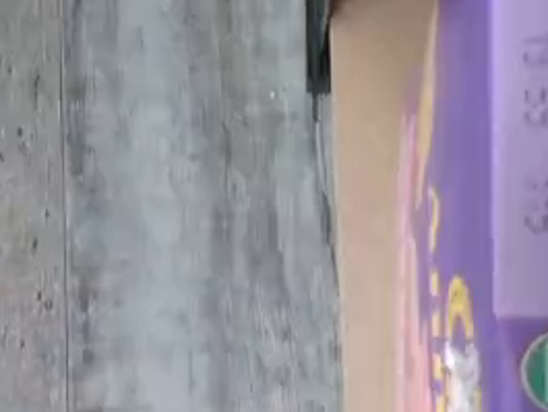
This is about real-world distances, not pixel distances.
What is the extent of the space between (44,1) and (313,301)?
0.139 metres

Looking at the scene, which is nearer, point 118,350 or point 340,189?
point 340,189

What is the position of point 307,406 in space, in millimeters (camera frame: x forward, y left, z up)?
(417, -11, -67)

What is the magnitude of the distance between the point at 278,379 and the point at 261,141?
8.1 cm

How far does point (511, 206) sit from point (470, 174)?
0.019m

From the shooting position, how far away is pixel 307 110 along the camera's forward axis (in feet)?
1.404

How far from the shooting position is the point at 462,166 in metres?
0.177

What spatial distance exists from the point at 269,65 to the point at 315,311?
86mm

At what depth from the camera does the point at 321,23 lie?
0.357 m

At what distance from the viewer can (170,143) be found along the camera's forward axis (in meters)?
0.426

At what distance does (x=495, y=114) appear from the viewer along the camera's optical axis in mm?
151

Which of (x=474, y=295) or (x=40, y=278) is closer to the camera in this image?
(x=474, y=295)

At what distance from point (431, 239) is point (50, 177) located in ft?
0.781

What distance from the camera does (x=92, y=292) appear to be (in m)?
0.420

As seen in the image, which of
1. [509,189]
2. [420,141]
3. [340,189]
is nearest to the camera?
[509,189]

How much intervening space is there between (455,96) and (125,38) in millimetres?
261

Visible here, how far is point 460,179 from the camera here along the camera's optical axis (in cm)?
17.7

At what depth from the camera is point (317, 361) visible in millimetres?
419

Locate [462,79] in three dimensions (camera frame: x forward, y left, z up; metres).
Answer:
(0.180, -0.027, 0.018)

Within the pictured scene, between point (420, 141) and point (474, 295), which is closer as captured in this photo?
point (474, 295)

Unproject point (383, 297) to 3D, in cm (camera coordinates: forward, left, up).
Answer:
(34.7, -3.1, -2.5)

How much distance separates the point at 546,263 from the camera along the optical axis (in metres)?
0.148

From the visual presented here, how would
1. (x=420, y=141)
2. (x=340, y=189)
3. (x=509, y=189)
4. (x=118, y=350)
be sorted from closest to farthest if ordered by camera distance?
(x=509, y=189) < (x=420, y=141) < (x=340, y=189) < (x=118, y=350)
